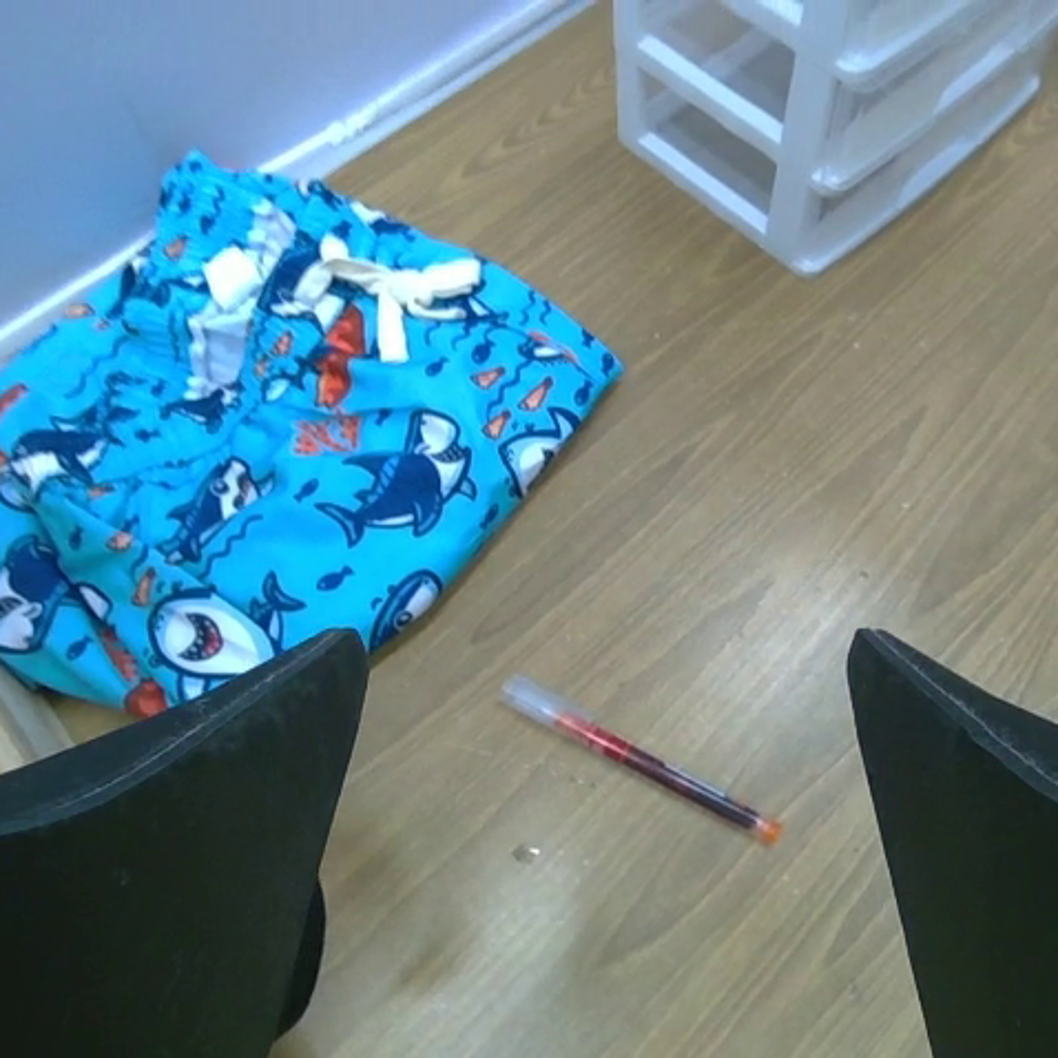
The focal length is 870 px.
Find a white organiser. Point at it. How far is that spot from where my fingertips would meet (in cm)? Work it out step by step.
Where the fingertips would meet: pixel (603, 651), depth ≈ 14.9 cm
White organiser: pixel (804, 153), depth ≈ 44.5 cm
Forward = object depth − fingertip depth = 44.5 − 14.9 = 29.6 cm
Right of the fingertips ≈ 9.1 cm
Down from the fingertips ≈ -21.9 cm
Straight-line distance = √(forward² + right² + down²) = √(29.6² + 9.1² + (-21.9)²) = 37.9 cm
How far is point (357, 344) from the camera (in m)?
0.455
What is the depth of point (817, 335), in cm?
49.8
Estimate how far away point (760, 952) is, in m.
0.368
